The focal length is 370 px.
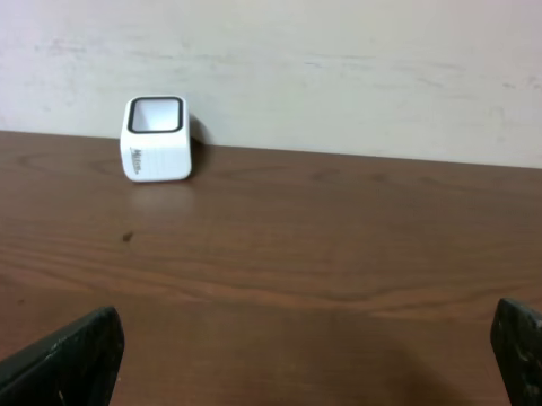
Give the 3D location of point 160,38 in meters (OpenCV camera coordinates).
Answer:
(-0.162, -0.245, 0.556)

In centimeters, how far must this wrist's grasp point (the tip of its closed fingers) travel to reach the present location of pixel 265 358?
19.9

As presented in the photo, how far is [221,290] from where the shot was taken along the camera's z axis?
337 mm

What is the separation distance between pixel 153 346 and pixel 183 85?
42.3cm

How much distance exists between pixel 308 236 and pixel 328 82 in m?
0.266

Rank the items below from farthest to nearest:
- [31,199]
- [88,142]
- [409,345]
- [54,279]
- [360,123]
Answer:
[88,142], [360,123], [31,199], [54,279], [409,345]

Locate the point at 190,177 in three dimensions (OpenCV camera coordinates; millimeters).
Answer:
(-112, -36, 528)

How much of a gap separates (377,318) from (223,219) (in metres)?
0.212

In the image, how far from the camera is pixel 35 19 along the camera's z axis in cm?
57.0

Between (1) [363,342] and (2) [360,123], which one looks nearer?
(1) [363,342]

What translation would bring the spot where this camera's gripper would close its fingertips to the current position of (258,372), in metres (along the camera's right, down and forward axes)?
(-0.016, 0.088, 0.170)

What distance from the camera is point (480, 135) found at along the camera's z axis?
0.553 metres

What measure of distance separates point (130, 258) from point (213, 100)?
0.311 metres

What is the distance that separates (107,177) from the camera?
0.526 m

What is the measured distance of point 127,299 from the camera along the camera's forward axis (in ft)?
1.078

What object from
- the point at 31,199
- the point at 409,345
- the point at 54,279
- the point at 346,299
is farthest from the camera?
the point at 31,199

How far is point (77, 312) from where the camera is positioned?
12.50 inches

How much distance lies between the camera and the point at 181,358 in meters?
0.277

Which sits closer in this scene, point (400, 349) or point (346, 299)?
point (400, 349)

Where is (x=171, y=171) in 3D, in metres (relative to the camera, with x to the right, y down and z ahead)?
(-0.133, -0.042, 0.506)

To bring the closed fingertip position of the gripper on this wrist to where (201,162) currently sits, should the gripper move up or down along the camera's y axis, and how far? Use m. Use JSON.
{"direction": "up", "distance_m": 0.095}

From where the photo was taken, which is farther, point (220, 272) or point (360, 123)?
point (360, 123)

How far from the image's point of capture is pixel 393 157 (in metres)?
0.593

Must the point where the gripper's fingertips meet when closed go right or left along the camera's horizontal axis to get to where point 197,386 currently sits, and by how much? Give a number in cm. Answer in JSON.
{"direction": "left", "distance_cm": 5.8}

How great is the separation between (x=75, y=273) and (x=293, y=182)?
28.3 centimetres

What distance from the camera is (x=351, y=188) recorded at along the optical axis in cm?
50.0

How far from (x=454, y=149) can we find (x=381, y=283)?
13.48 inches
